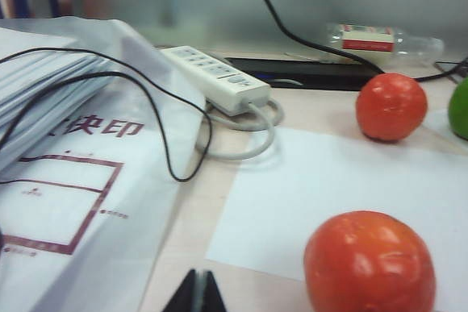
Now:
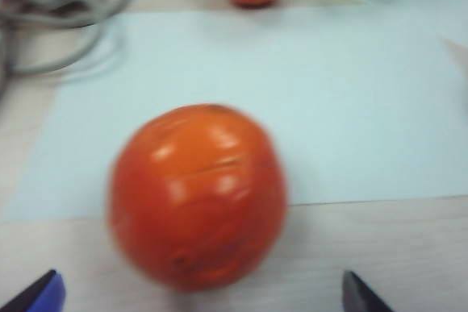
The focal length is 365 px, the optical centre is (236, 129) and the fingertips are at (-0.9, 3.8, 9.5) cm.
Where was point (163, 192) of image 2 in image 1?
[358, 264]
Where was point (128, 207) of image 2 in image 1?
[329, 269]
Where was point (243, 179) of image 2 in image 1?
[414, 268]
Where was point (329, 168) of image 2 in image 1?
[452, 285]
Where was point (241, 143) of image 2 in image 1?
[411, 244]
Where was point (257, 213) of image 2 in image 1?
[422, 296]
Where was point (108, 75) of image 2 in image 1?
[272, 171]
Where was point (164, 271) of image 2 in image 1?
out of view
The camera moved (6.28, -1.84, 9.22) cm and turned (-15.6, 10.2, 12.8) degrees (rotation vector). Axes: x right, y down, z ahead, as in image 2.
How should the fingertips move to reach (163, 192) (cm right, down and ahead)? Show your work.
In image 1: (358, 264)
Lens distortion: small
Corrected for the turn = (358, 264) rotated by (15.6, -10.2, -12.8) degrees = (299, 136)
Parallax in x = 299 - 163 = 136 px
Pixels from centre = 299 - 236 = 63 px
Depth = (focal length * move right - pixels from centre * move ahead) / parallax = (365 * 6.28 - 63 * 9.22) / 136 = (2292.2 - 580.86) / 136 = 1711.34 / 136 = 12.6 cm
Right of the camera = (x - centre x) * depth / focal length = (163 - 236) * 12.6 / 365 = -2.5 cm
Down from the camera = (y - centre y) * depth / focal length = (192 - 129) * 12.6 / 365 = 2.2 cm
Offset = (right, down, depth) - fingertips = (-2.5, 2.2, 12.6) - (-0.9, 3.8, 9.5) = (-1.6, -1.6, 3.1) cm
If I closed now, would that point be between the fingertips? no
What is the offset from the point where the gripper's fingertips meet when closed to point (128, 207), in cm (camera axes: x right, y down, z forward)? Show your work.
In image 1: (329, 269)
Lens distortion: small
Corrected for the turn = (329, 269) rotated by (15.6, -10.2, -12.8) degrees = (275, 147)
Parallax in x = 275 - 128 = 147 px
Pixels from centre = 275 - 236 = 39 px
Depth = (focal length * move right - pixels from centre * move ahead) / parallax = (365 * 6.28 - 39 * 9.22) / 147 = (2292.2 - 359.58) / 147 = 1932.62 / 147 = 13.1 cm
Right of the camera = (x - centre x) * depth / focal length = (128 - 236) * 13.1 / 365 = -3.9 cm
Down from the camera = (y - centre y) * depth / focal length = (207 - 129) * 13.1 / 365 = 2.8 cm
Offset = (right, down, depth) - fingertips = (-3.9, 2.8, 13.1) - (-0.9, 3.8, 9.5) = (-3.0, -1.0, 3.6) cm
If I closed now, would that point be between the fingertips? no
